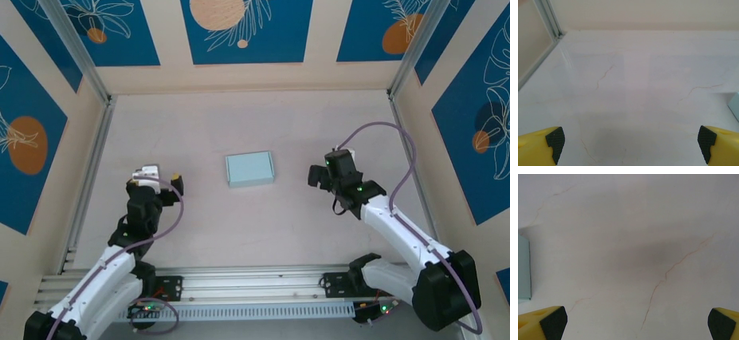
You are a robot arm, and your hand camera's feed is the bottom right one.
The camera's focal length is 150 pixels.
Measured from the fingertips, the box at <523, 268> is 8.5in away.
